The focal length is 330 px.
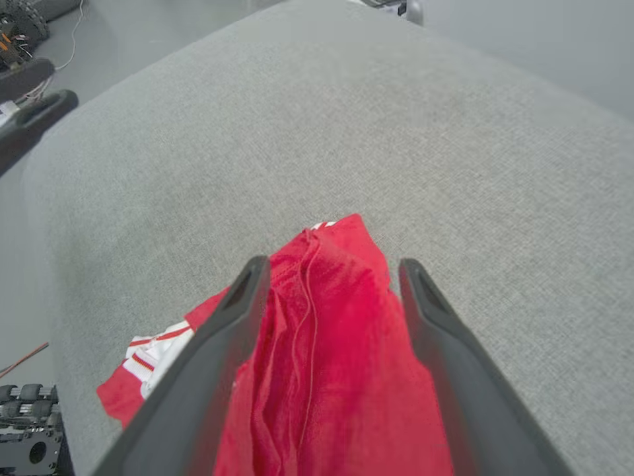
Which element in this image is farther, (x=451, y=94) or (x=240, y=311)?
(x=451, y=94)

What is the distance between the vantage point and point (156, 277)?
25.4cm

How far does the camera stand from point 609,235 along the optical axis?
194mm

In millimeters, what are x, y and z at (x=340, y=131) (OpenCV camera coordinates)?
(20, -93, 285)

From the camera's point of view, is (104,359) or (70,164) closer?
(104,359)

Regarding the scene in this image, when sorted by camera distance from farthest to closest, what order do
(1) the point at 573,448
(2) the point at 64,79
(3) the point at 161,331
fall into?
(2) the point at 64,79
(3) the point at 161,331
(1) the point at 573,448

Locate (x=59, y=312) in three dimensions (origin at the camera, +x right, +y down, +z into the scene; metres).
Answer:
(-0.223, 0.064, 0.277)

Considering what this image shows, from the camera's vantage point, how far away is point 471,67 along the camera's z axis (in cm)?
31.1

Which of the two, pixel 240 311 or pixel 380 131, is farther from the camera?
pixel 380 131

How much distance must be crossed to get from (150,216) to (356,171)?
0.608ft

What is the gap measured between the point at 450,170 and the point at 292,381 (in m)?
0.186

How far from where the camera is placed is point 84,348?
250mm

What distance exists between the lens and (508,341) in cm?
17.4

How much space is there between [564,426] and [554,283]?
0.075m

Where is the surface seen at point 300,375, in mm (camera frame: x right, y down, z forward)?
(-8, 64, 151)

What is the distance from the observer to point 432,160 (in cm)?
24.9

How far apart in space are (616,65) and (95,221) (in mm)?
656

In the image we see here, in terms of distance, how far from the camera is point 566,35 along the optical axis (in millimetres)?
441

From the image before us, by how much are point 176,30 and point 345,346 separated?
172.5 cm

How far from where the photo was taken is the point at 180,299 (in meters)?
0.238

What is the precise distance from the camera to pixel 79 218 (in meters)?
0.323

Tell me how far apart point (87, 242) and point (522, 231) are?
360mm

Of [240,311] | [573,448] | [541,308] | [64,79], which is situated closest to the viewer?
[240,311]
